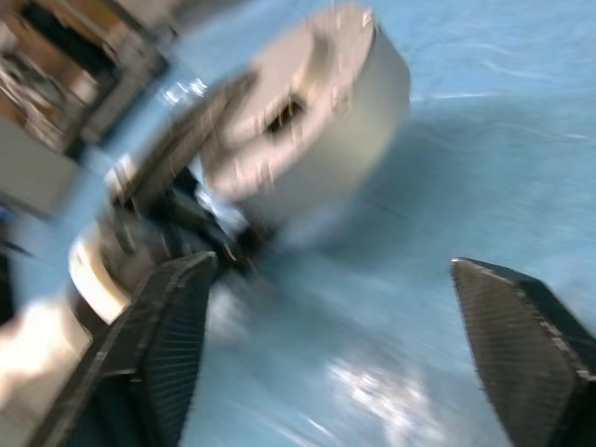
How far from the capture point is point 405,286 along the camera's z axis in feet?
0.535

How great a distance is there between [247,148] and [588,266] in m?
0.122

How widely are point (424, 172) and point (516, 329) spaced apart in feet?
0.397

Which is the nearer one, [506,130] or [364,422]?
[364,422]

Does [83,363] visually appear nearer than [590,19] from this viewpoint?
Yes

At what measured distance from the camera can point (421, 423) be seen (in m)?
0.134

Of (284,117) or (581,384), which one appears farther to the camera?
(284,117)

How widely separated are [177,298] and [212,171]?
0.299 feet

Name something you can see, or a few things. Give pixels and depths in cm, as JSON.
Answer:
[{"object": "housing", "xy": [316, 118], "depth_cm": 12.2}]

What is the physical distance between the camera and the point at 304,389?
17.1 centimetres

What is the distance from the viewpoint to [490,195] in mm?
160

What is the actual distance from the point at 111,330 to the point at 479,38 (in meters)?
0.224

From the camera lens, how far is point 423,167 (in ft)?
0.618

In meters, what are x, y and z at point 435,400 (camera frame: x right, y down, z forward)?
(0.048, 0.061, 0.135)

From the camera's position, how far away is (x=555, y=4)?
0.187 m

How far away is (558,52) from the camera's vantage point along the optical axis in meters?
0.172

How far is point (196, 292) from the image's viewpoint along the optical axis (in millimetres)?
86

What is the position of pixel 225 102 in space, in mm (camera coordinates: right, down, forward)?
(-31, -51, 164)
